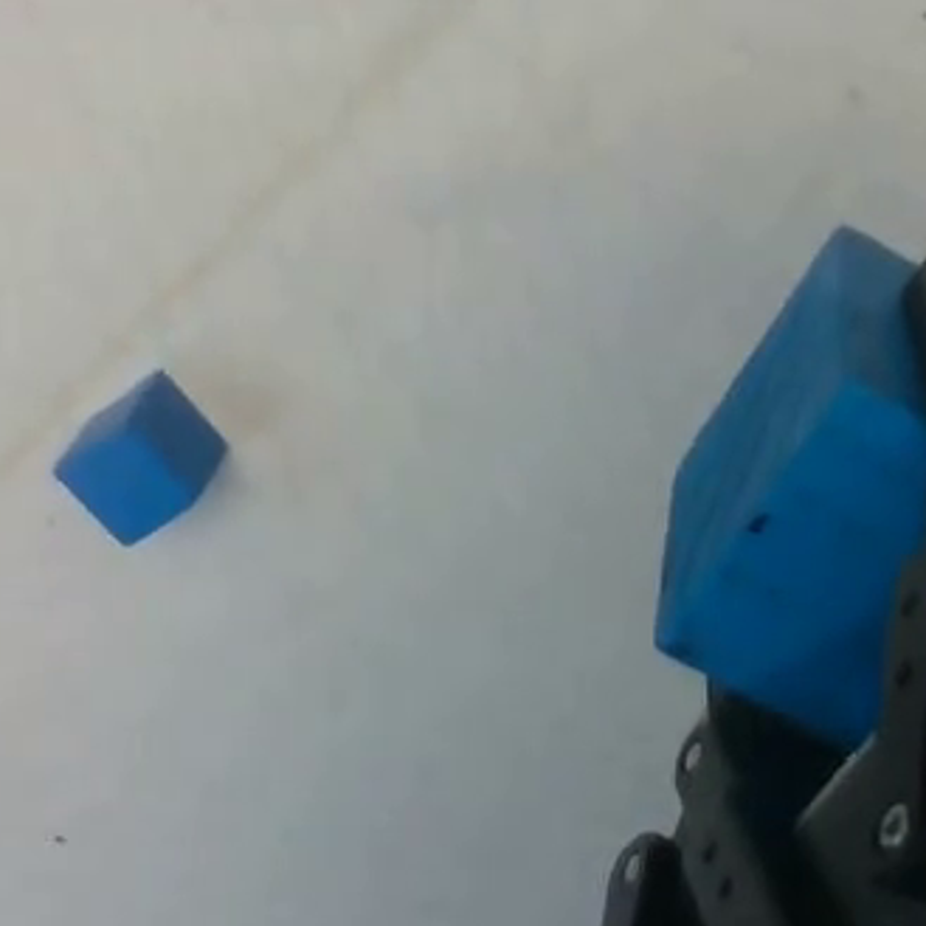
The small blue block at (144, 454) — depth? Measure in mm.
It's about 443 millimetres away.
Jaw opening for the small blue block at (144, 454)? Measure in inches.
1.5 inches, roughly.
